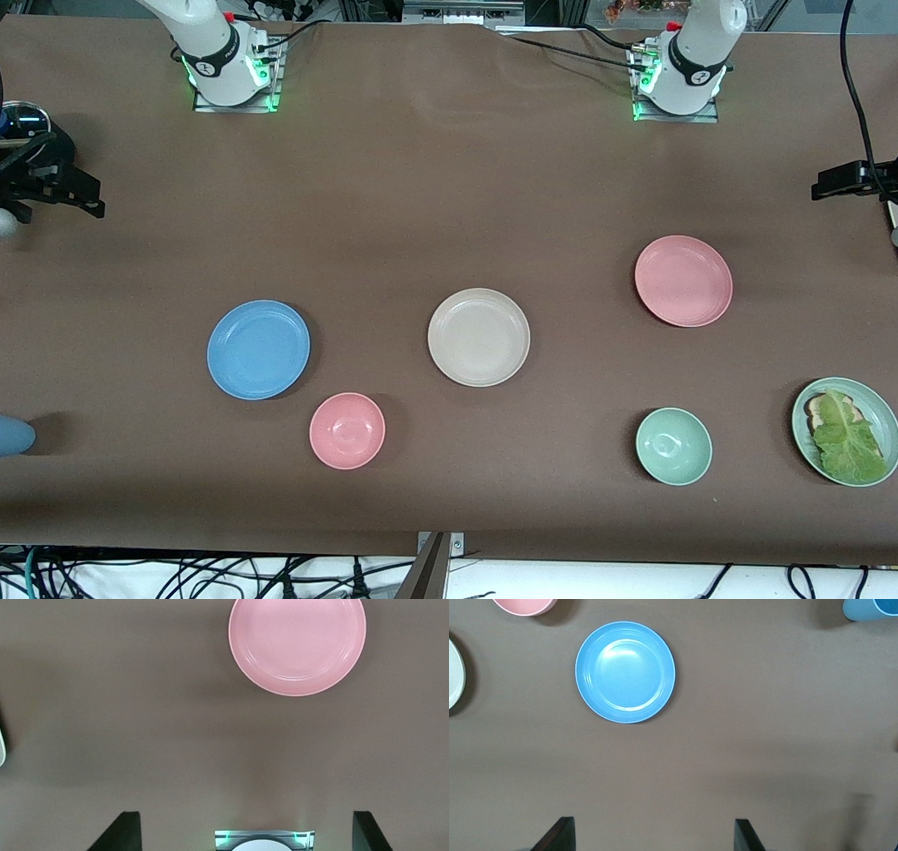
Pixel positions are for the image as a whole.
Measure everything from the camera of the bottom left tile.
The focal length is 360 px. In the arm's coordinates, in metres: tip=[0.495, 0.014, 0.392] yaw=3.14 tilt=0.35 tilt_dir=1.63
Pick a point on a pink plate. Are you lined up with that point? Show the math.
Pink plate: at (297, 629)
Going straight down, the gripper lands at: (256, 612)
Gap right in the image ≈ 0.061 m
Gap up in the image ≈ -0.029 m
Image right, in the arm's axes = (cos(yaw), sin(yaw)) = (cos(3.14), sin(3.14)) = (-1.000, 0.002)
Image up, in the arm's axes = (-sin(yaw), cos(yaw)) = (-0.002, -1.000)
Move = gap right × image right + gap up × image up = 0.061 × (-1.000, 0.002) + (-0.029) × (-0.002, -1.000) = (-0.061, 0.029) m
Goal = tip + move = (0.495, 0.014) + (-0.061, 0.029) = (0.434, 0.043) m
Length of the move = √((-0.061)² + 0.029²) = 0.068 m
Lined up (within 0.02 m)? 0.068 ≥ 0.02, so no
